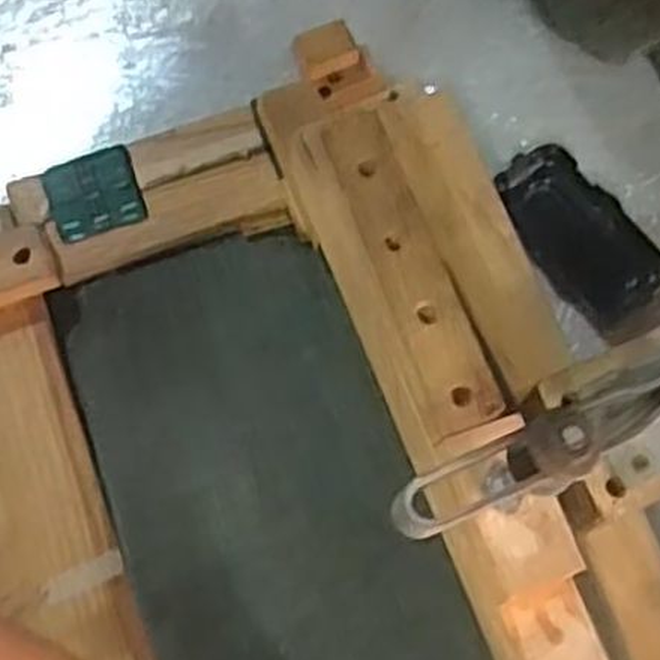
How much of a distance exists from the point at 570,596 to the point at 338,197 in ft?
0.662

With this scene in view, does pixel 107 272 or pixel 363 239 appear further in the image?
pixel 107 272

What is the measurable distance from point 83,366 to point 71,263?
0.190 ft

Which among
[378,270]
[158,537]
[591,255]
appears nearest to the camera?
[378,270]

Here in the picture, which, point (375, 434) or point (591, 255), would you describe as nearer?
point (375, 434)

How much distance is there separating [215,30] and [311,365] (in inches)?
10.12

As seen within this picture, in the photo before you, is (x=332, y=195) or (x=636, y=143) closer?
(x=332, y=195)

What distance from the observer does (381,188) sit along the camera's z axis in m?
0.466

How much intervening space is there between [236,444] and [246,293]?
78 mm

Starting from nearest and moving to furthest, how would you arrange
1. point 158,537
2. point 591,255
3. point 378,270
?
point 378,270
point 158,537
point 591,255

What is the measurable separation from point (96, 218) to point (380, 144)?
0.175m

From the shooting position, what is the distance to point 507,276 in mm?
548

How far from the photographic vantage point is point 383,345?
45.3 centimetres

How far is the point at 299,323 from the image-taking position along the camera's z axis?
52.7cm

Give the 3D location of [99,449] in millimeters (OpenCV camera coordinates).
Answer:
(-115, 59, 527)

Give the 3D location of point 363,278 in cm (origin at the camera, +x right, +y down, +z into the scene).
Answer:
(1.5, -2.3, 46.3)

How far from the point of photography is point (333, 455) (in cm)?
51.0

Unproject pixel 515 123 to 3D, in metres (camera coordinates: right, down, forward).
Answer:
(0.116, -0.130, 0.635)

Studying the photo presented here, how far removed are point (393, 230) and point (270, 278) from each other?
9.6cm

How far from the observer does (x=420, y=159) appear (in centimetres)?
56.8

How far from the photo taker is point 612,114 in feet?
2.043

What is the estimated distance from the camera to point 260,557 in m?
0.504

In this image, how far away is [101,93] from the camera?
657 mm
